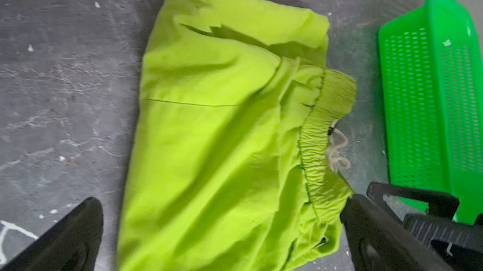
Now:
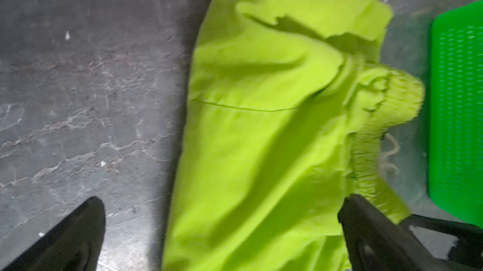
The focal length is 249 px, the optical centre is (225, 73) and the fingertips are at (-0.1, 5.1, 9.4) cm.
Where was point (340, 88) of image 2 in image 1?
[276, 86]
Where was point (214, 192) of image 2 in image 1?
[160, 178]
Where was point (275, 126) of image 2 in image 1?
[219, 120]
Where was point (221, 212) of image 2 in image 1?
[169, 196]
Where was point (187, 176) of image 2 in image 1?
[136, 166]
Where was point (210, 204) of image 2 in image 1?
[158, 189]
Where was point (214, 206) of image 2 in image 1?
[161, 190]
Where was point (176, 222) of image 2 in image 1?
[127, 207]
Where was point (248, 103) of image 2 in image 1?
[189, 98]
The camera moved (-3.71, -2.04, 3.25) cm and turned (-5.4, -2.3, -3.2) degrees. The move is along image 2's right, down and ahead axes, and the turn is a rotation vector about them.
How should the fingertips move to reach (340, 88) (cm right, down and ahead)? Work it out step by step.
Same point in image 1: (276, 86)
Lens distortion: small
Corrected for the turn = (276, 86) rotated by (5.4, 2.3, 3.2) degrees = (286, 66)
Shift in x = 286 − 340 = -54 px
Pixels from centre = 286 − 225 = 61 px
Depth = (focal length × move right − pixels from centre × move ahead) / shift = (249 × (-3.71) − 61 × 3.25) / (-54) = (-923.79 − 198.25) / (-54) = -1122.04 / (-54) = 20.8 cm
Right of the camera = (x − centre x) × depth / focal length = (340 − 225) × 20.8 / 249 = 9.6 cm
Down from the camera = (y − centre y) × depth / focal length = (88 − 73) × 20.8 / 249 = 1.3 cm
Offset = (right, down, depth) − fingertips = (9.6, 1.3, 20.8) − (-0.1, 5.1, 9.4) = (9.7, -3.8, 11.4) cm
Between the fingers? no
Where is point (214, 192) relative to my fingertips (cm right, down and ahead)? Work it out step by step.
Same point in image 1: (160, 178)
Lens distortion: small
Corrected for the turn = (160, 178) rotated by (5.4, 2.3, 3.2) degrees = (168, 147)
Shift in x = 168 − 214 = -46 px
Pixels from centre = 168 − 225 = -57 px
Depth = (focal length × move right − pixels from centre × move ahead) / shift = (249 × (-3.71) − (-57) × 3.25) / (-46) = (-923.79 − (-185.25)) / (-46) = -738.54 / (-46) = 16.1 cm
Right of the camera ≈ -0.7 cm
Down from the camera ≈ 7.2 cm
Offset = (right, down, depth) − fingertips = (-0.7, 7.2, 16.1) − (-0.1, 5.1, 9.4) = (-0.6, 2.1, 6.7) cm
Between the fingers? no
